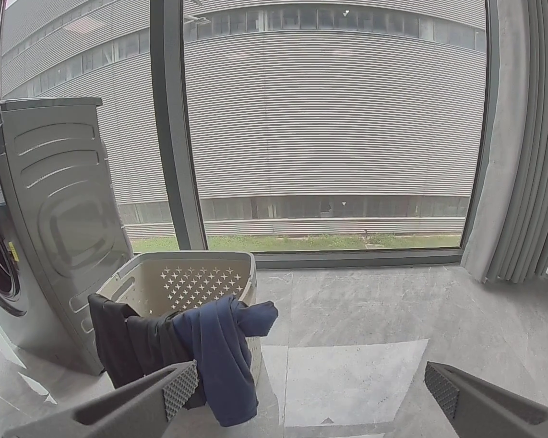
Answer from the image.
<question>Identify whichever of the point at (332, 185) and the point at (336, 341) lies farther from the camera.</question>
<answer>The point at (332, 185)</answer>
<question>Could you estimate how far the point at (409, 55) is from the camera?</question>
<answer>897 millimetres</answer>
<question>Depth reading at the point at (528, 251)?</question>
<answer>784 millimetres</answer>
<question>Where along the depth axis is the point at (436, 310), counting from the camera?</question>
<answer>826 millimetres</answer>
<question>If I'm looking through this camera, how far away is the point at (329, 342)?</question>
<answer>763 millimetres</answer>
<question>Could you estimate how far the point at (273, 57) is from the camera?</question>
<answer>976 millimetres</answer>
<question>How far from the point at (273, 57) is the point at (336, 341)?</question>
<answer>1143 millimetres</answer>
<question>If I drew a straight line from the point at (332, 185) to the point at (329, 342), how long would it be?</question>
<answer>698 millimetres</answer>
